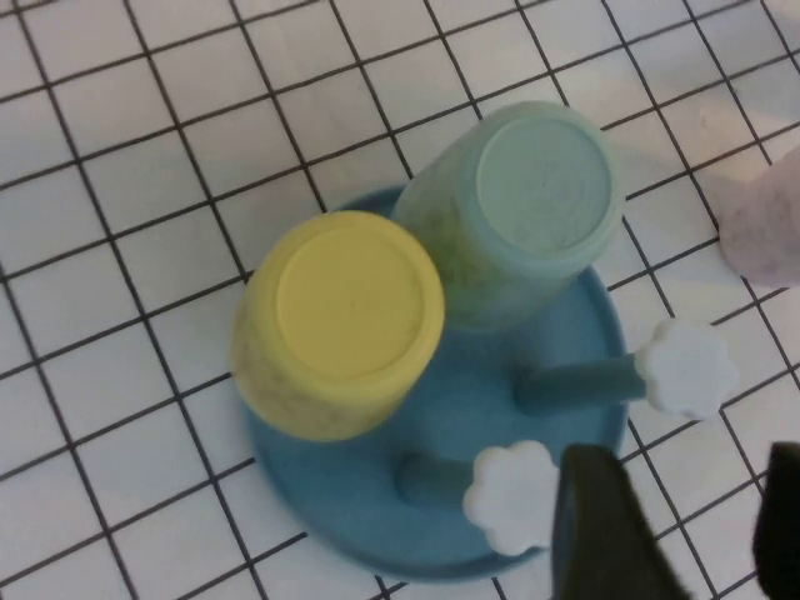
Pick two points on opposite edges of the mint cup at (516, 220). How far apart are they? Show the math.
Physical size ≈ 6.0 cm
Opposite edges: (455, 143), (567, 283)
Size in the image = √((567 − 455)² + (283 − 143)²) = 179 px
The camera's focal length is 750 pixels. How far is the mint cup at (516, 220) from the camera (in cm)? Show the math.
Distance = focal length × physical size / size in the image = 750 × 6.0 / 179 = 25.1 cm
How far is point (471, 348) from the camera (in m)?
0.377
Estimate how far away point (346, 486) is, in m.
0.354
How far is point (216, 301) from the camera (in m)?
0.367
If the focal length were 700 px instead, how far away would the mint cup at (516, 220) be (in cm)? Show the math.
Distance = focal length × physical size / size in the image = 700 × 6.0 / 179 = 23.5 cm
